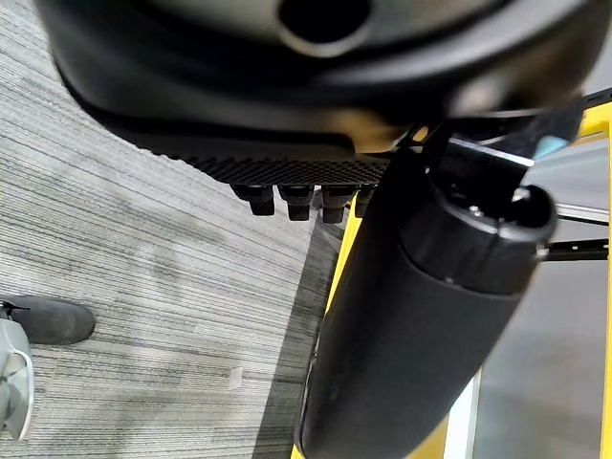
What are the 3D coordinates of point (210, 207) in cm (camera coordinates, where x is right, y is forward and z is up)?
(-22.8, 59.5, 7.5)

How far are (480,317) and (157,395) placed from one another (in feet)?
2.08

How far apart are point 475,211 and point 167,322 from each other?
1.979ft

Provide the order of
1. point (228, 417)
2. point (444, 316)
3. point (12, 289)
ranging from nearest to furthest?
point (444, 316), point (12, 289), point (228, 417)

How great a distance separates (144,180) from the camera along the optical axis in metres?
0.52

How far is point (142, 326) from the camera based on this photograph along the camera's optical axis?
0.52 metres

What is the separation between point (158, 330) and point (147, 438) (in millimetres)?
191

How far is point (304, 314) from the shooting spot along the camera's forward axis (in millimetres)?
742

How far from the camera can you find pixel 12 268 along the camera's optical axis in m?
0.42

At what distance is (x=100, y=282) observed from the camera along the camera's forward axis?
0.48m

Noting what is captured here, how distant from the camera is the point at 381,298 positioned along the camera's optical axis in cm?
6.7

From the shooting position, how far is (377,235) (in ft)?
0.22

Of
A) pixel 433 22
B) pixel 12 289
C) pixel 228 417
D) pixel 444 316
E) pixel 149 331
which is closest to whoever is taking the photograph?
pixel 433 22

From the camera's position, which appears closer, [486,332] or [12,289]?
[486,332]

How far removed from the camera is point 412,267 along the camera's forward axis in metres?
0.06

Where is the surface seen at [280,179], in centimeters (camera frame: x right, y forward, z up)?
(-1.4, 9.8, 2.2)

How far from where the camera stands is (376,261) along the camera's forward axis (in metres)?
0.07

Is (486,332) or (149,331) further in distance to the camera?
(149,331)

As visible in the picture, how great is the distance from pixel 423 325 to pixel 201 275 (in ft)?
1.91

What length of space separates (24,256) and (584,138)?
790mm

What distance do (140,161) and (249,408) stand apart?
0.55 m

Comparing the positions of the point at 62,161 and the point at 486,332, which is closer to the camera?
the point at 486,332

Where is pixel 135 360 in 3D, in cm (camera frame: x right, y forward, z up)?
(-32.9, 51.2, -20.5)
